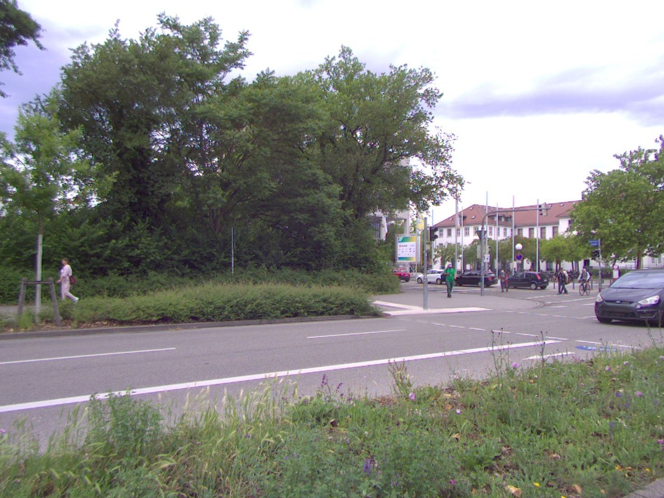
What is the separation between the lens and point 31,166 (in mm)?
10056

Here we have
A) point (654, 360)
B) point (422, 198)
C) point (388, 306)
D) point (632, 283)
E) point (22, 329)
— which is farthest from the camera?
point (422, 198)

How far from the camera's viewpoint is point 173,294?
11943 mm

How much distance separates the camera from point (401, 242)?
185ft

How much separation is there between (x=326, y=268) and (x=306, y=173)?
4.71 meters

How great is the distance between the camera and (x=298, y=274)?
21360mm

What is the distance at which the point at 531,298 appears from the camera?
79.0 feet

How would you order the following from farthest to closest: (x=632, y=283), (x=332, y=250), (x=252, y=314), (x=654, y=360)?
(x=332, y=250), (x=632, y=283), (x=252, y=314), (x=654, y=360)

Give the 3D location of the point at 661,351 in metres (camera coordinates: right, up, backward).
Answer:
(4.46, -1.35, -6.45)

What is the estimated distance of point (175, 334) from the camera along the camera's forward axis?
9801 mm

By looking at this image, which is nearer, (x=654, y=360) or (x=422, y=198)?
(x=654, y=360)

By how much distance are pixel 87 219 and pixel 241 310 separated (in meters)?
9.82

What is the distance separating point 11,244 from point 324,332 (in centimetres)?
1294

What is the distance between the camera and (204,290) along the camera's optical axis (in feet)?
41.5

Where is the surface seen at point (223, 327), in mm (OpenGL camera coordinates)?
(-2734, -1887, -11023)

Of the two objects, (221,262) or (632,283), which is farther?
(221,262)

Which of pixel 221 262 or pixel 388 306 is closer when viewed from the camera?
pixel 388 306

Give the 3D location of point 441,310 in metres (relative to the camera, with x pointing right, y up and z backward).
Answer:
(3.88, -2.14, -16.34)

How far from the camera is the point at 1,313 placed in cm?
1052

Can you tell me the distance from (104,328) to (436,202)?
28.7 metres

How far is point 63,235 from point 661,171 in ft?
161

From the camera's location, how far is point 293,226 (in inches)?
1083

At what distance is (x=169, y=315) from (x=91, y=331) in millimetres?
2271
